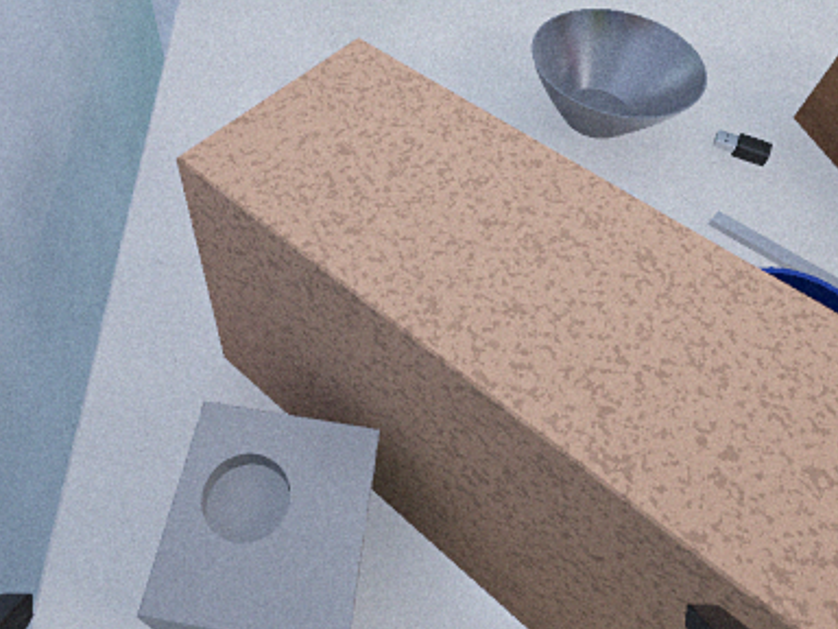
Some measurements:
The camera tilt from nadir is 32 deg.
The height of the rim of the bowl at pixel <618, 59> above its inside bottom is 40 mm.
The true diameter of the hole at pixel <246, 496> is 28 mm.
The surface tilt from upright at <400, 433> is 0 deg.
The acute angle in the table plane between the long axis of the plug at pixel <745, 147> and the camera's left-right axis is 25 deg.
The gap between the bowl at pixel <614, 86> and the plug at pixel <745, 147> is 37 mm.
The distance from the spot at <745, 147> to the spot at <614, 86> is 85 mm.
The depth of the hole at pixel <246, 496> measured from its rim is 10 mm.
